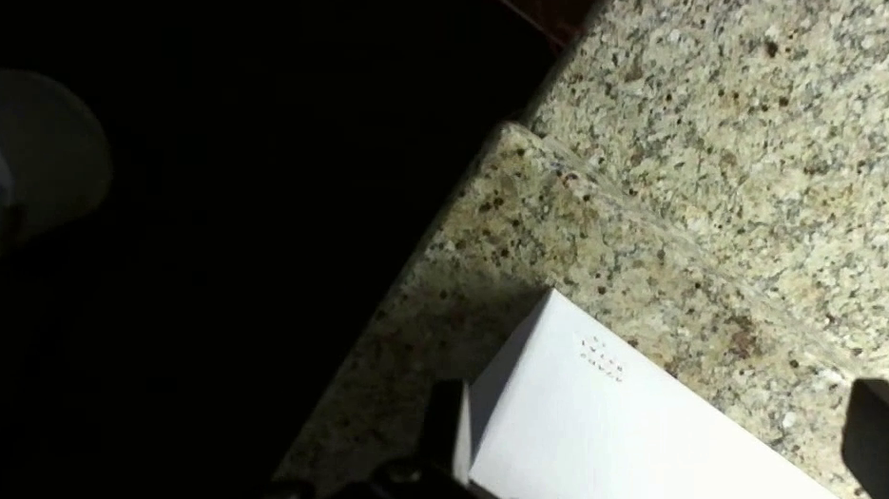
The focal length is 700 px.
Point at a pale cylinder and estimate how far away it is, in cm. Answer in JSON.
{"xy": [56, 163], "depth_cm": 147.2}
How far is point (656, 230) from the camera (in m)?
0.515
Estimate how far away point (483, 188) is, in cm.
51.5
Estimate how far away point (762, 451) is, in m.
0.539
